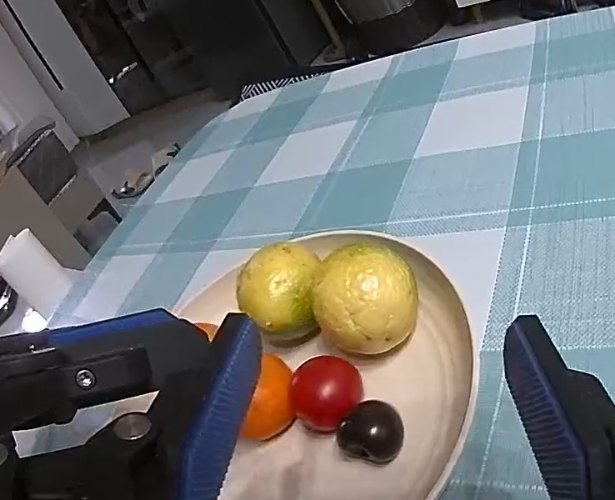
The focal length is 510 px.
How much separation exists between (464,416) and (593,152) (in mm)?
179

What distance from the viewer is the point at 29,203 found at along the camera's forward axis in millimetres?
1167

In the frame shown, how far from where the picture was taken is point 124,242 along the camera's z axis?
497 millimetres

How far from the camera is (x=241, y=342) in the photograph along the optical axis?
0.376ft

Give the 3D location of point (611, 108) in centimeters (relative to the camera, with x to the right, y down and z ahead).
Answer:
(18.9, -8.7, 27.0)

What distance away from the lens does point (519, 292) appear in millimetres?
219

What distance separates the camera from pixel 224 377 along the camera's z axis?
10.2cm

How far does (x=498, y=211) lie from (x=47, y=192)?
1.62 metres

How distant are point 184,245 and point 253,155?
0.12m

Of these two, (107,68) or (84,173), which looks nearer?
(84,173)

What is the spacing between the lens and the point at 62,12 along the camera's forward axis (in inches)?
97.52

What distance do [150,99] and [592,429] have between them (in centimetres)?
297.2

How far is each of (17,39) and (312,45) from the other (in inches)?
86.26

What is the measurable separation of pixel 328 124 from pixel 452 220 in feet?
0.68

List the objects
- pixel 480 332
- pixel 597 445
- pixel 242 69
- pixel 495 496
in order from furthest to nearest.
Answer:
pixel 242 69 > pixel 480 332 > pixel 495 496 > pixel 597 445

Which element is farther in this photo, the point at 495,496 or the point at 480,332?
the point at 480,332

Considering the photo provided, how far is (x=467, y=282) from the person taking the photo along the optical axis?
0.793ft

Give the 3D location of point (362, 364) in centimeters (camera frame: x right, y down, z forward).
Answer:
(2.5, 5.4, 23.4)

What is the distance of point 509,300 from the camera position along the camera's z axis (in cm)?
22.0

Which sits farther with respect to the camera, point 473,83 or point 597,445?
point 473,83

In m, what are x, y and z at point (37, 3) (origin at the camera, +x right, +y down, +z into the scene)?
(-1.675, -1.395, 2.497)

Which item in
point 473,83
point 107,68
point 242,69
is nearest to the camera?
point 473,83

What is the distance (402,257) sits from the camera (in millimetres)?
244
